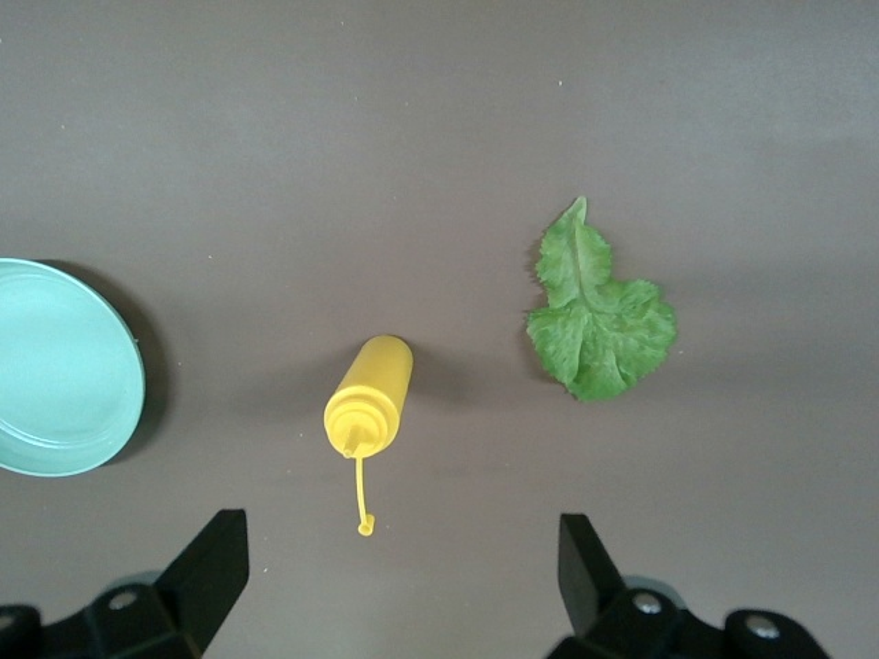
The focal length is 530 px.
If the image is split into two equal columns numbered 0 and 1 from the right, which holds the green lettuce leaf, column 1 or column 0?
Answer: column 0
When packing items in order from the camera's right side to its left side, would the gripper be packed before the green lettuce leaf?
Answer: no
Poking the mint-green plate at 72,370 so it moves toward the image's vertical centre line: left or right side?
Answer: left
